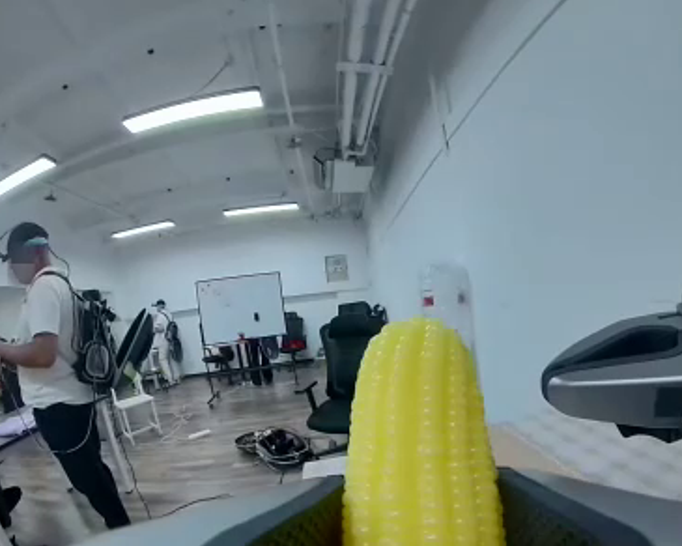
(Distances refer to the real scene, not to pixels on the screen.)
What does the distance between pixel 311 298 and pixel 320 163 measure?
9.127ft

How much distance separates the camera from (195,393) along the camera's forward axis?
4521 millimetres

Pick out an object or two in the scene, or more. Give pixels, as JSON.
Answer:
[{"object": "corn cob", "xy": [423, 537]}]

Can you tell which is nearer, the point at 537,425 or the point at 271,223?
the point at 537,425

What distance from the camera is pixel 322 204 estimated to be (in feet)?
18.84

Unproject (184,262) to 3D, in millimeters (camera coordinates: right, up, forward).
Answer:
(-3186, 299, 5761)

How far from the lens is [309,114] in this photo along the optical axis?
3.48m

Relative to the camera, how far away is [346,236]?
19.493ft

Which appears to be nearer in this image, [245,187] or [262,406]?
[262,406]

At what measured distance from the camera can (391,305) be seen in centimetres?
403.5

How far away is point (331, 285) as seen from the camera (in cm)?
578.9

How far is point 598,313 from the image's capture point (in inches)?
26.66

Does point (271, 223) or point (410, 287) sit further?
point (271, 223)

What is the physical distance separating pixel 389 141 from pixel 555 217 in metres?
2.80

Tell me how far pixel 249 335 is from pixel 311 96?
320.8 centimetres

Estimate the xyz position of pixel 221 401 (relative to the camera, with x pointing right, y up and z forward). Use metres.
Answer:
(-1.881, -1.825, 3.979)

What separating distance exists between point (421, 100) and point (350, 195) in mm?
3229

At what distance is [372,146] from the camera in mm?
3678
